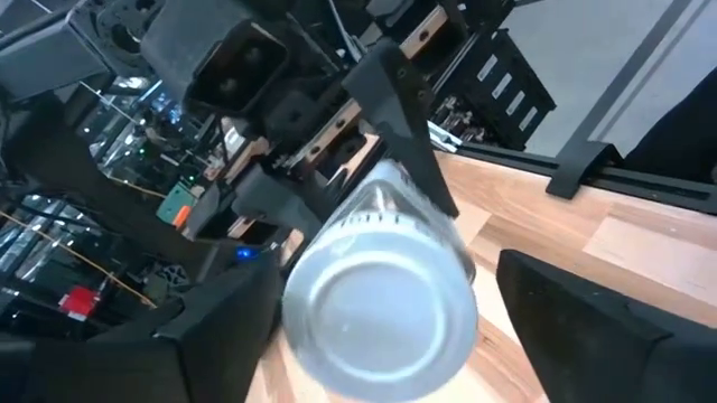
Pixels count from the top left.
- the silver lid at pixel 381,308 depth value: 0.085 metres
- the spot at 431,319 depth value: 0.084 metres
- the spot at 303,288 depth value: 0.088 metres
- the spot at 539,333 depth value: 0.087 metres
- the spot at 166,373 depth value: 0.054 metres
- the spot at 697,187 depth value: 0.245 metres
